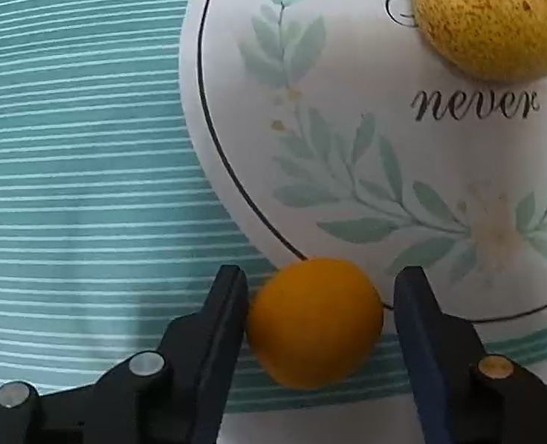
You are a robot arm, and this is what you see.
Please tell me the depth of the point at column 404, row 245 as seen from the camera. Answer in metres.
Somewhere near 0.137 m.

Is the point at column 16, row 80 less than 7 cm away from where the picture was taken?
No

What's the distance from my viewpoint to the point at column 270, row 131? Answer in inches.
Depth: 5.6 in.

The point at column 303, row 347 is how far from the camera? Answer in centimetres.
10.6 cm or so.

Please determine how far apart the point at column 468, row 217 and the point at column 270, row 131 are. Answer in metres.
The distance is about 0.070 m.

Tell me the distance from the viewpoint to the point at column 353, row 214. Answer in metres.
Maybe 0.138 m.

